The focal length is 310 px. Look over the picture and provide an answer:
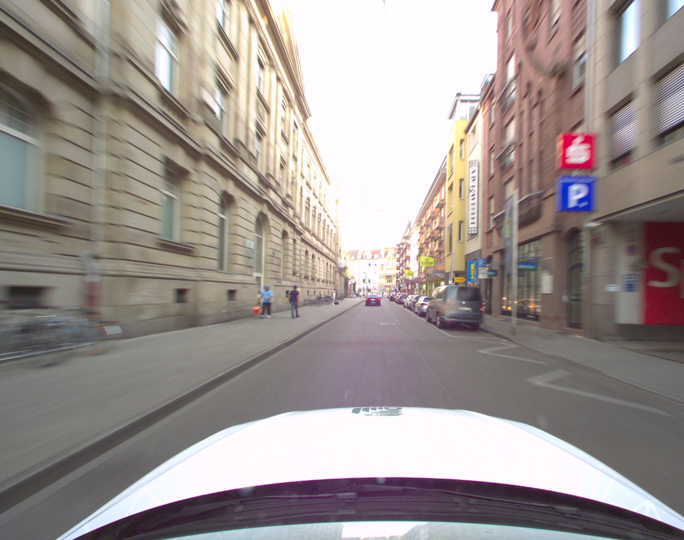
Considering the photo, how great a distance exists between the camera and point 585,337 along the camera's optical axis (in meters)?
10.1

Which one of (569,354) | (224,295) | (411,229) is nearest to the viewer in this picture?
(569,354)

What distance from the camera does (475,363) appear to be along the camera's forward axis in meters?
6.58

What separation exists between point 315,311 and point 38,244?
16660 mm

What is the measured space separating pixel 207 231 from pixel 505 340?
39.6 ft

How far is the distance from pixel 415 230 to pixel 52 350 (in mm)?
63799

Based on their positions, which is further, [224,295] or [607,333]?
[224,295]

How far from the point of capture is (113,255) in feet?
29.9

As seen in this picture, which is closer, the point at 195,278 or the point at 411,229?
the point at 195,278

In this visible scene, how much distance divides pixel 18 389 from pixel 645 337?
1541 cm

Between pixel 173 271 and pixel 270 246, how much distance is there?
9.23 meters

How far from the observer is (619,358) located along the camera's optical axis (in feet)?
23.8

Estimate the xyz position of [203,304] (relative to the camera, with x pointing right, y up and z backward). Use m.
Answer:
(-5.08, -1.29, -12.03)

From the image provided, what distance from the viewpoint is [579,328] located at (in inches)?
435

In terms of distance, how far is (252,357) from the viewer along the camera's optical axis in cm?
698

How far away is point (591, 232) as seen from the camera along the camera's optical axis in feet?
33.9

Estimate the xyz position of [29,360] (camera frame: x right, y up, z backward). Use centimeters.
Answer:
(-520, -152, -565)

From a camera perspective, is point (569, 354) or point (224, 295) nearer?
point (569, 354)

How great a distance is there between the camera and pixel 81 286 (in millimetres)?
8383

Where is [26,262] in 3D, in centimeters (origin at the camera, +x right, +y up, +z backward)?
(-669, 12, -734)

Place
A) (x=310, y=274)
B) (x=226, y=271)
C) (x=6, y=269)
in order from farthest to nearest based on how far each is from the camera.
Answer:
(x=310, y=274) > (x=226, y=271) > (x=6, y=269)

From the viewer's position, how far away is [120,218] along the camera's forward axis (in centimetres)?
923

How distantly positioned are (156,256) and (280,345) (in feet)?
16.8
